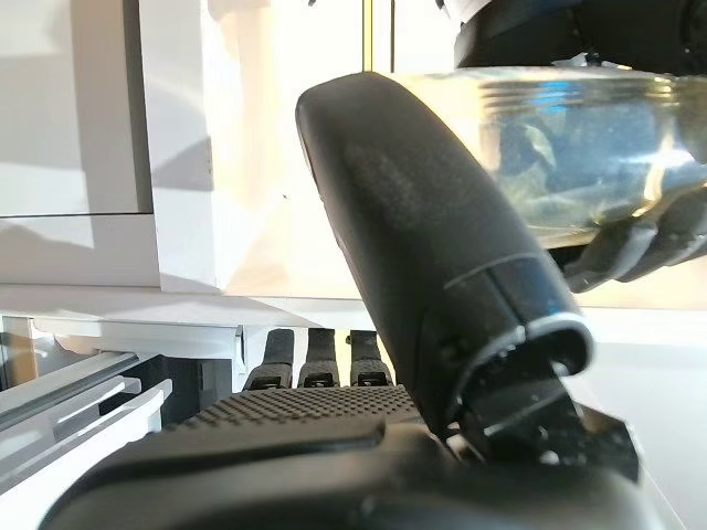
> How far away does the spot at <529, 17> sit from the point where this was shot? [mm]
151 millimetres.
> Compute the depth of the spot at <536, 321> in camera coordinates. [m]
Depth: 0.050 metres.
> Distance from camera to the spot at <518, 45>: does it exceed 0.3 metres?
No.
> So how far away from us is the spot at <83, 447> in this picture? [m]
It's roughly 0.230 metres from the lens.
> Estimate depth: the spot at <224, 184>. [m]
It's about 0.229 metres away.
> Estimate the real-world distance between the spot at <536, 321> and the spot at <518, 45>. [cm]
About 16.2 centimetres.
